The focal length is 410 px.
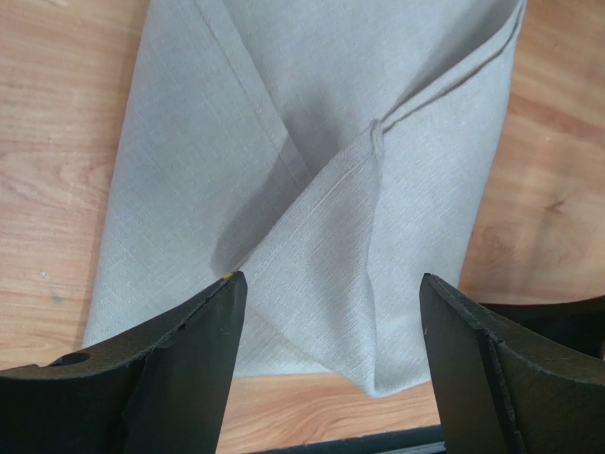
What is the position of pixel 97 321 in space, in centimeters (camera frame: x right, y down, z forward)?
(-10.0, 4.7, 20.7)

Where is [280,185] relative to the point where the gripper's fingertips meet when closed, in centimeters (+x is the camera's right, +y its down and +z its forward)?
(-2.3, -4.2, 7.1)

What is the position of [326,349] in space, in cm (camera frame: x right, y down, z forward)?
(1.4, 6.8, 22.7)

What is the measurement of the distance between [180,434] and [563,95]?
330 millimetres

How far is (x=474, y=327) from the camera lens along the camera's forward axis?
90 millimetres

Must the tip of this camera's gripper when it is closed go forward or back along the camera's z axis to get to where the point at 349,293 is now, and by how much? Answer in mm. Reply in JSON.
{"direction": "forward", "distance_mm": 69}

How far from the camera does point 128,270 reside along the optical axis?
0.207 metres

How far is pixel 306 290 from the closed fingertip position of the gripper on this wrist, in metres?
0.068

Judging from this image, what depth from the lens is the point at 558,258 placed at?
340mm

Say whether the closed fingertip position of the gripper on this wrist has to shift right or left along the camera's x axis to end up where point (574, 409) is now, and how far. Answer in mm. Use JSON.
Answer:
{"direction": "right", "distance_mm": 25}

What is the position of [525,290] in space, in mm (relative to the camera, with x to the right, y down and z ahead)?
(192, 54, 336)

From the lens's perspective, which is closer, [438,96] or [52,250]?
[52,250]

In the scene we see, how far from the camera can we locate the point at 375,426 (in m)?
0.314

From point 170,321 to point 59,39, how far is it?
0.144 m

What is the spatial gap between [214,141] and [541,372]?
0.174 metres

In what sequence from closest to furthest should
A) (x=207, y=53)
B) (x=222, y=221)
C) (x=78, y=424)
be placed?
1. (x=78, y=424)
2. (x=207, y=53)
3. (x=222, y=221)

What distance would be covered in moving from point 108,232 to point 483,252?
0.253 meters

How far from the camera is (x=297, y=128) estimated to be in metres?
0.218

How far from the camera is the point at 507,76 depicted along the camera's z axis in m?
0.252

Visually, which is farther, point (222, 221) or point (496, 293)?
point (496, 293)

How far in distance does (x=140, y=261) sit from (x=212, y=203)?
4.6cm

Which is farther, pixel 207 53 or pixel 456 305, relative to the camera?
pixel 207 53

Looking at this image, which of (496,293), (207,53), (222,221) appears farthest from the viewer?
(496,293)

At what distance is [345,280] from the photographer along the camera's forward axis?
0.708 feet

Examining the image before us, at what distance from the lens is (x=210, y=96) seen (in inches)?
7.77

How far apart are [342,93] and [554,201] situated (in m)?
0.213

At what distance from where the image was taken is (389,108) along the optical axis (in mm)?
238
